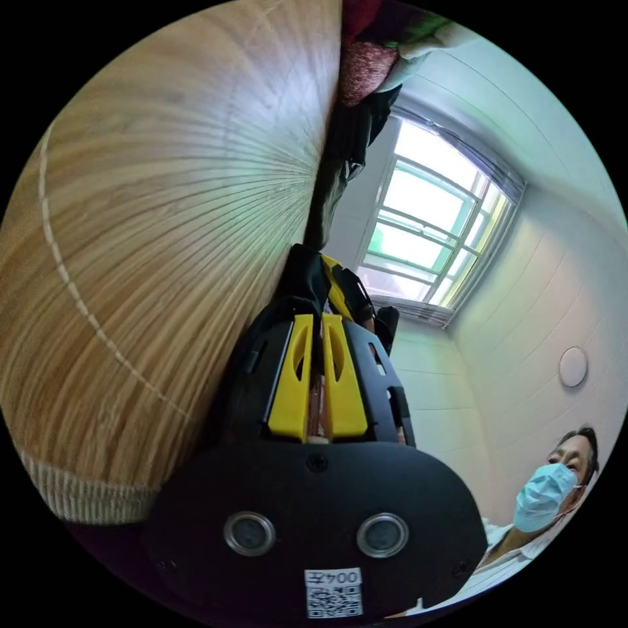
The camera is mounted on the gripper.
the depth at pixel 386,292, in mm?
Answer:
about 3135 mm
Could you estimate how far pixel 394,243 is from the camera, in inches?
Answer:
about 99.2 in
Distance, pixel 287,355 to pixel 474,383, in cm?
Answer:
about 357.1 cm
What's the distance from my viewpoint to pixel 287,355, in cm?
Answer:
about 9.1 cm
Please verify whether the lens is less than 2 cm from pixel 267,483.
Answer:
no
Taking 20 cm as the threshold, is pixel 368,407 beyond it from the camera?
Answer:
no
